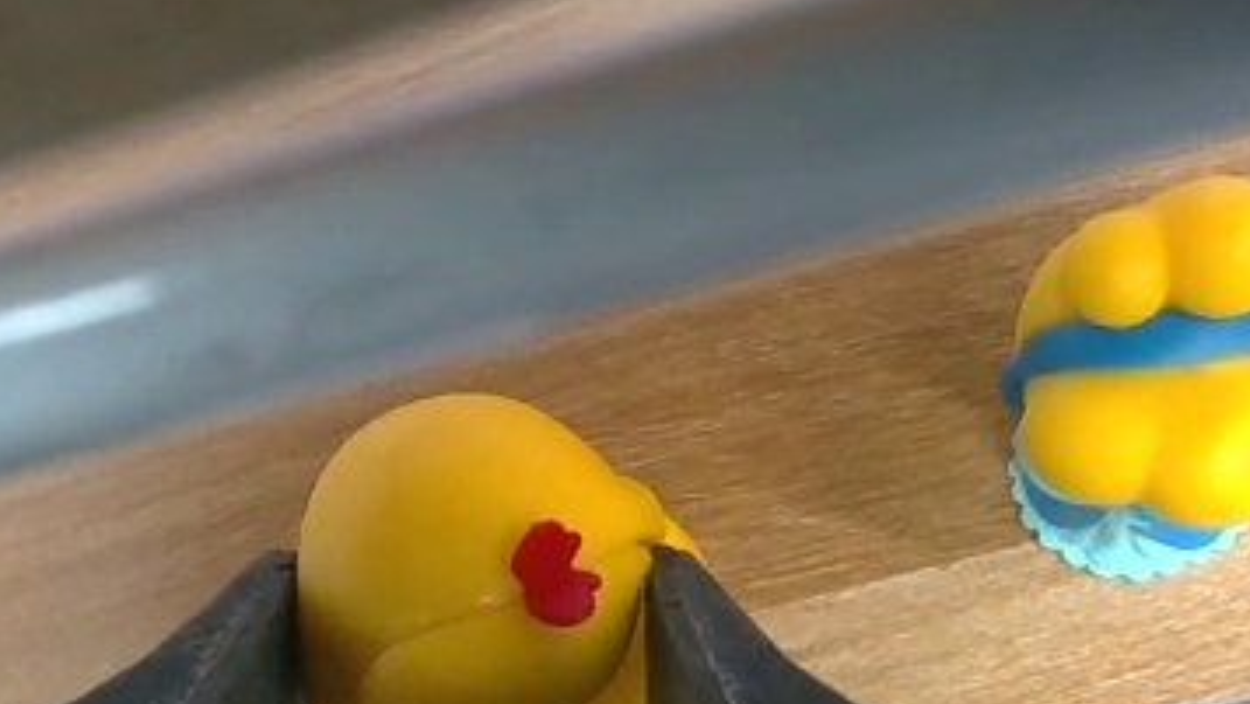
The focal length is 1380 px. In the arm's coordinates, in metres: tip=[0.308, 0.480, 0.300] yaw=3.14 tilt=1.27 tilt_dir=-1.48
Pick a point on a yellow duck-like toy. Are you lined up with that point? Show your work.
Yellow duck-like toy: pixel (474, 551)
Where the gripper would land if lowered straight down: (478, 581)
Gap right in the picture ≈ 0.008 m
Gap up in the picture ≈ -0.003 m
Picture right, in the arm's axes = (cos(yaw), sin(yaw)) = (cos(3.14), sin(3.14)) = (-1.000, 0.002)
Picture up, in the arm's axes = (-sin(yaw), cos(yaw)) = (-0.002, -1.000)
Move = gap right × picture right + gap up × picture up = 0.008 × (-1.000, 0.002) + (-0.003) × (-0.002, -1.000) = (-0.008, 0.003) m
New position = tip + move = (0.308, 0.480) + (-0.008, 0.003) = (0.300, 0.483) m
Length of the move = √((-0.008)² + 0.003²) = 0.009 m
Lined up (within 0.02 m)? 0.009 < 0.02, so yes
